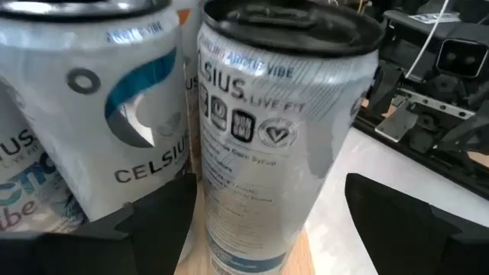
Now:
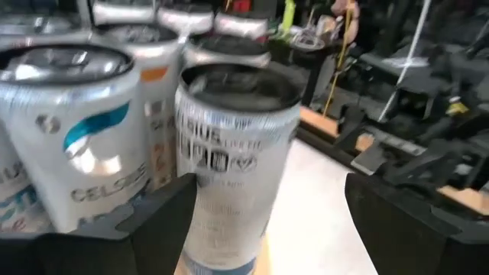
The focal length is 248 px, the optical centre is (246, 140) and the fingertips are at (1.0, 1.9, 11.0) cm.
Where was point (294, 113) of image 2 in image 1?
[369, 65]
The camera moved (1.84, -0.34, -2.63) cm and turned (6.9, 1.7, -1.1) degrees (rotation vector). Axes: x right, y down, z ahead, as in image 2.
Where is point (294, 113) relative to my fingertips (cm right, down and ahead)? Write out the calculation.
Same point in image 1: (369, 65)
Lens distortion: small
Without the rotation = (369, 65) rotated by (-6.9, -1.7, 1.1) degrees = (358, 100)
Disparity in x = 358 - 294 = 64 px
Pixels from centre = 358 - 246 = 112 px
Depth = (focal length * move right - pixels from centre * move ahead) / disparity = (248 * 1.84 - 112 * (-2.63)) / 64 = (456.32 - (-294.56)) / 64 = 750.88 / 64 = 11.7 cm
Right of the camera = (x - centre x) * depth / focal length = (294 - 246) * 11.7 / 248 = 2.3 cm
Down from the camera = (y - centre y) * depth / focal length = (113 - 140) * 11.7 / 248 = -1.3 cm
Offset = (right, down, depth) - fingertips = (2.3, -1.3, 11.7) - (1.0, 1.9, 11.0) = (1.3, -3.2, 0.7) cm
Between the fingers? no
